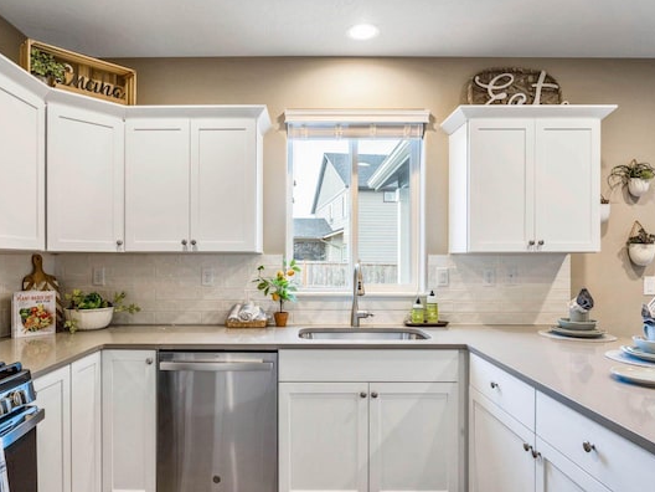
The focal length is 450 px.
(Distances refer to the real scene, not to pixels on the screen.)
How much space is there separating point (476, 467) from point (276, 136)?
2.16 meters

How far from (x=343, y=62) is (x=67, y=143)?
170 cm

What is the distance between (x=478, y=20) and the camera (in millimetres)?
2513

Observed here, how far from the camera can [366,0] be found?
2283mm

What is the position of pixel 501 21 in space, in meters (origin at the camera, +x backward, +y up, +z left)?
(-2.53, 1.22, -0.94)

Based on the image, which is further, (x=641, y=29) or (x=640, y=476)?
(x=641, y=29)

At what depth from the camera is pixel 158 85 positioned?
2863 mm

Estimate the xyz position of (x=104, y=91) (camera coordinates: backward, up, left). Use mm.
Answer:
(-2523, 877, 1266)

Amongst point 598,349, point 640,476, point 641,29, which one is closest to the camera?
point 640,476

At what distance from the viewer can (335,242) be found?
3.04 m

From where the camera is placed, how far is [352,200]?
302 cm

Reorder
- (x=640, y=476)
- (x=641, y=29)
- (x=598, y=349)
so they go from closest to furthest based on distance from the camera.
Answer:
(x=640, y=476)
(x=598, y=349)
(x=641, y=29)

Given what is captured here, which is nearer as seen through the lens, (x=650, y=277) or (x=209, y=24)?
(x=209, y=24)

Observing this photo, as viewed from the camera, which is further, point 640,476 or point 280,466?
point 280,466

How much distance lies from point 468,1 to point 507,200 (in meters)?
1.05

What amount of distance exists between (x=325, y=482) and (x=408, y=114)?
7.11 feet

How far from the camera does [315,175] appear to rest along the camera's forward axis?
303cm

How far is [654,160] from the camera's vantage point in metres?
3.00

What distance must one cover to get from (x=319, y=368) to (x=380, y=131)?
1537 millimetres

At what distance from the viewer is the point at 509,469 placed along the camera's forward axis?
183cm

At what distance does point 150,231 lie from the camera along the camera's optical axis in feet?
8.25

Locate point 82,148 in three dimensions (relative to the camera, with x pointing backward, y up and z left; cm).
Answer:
(-237, 52, 132)

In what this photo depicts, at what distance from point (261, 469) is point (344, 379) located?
0.60 meters
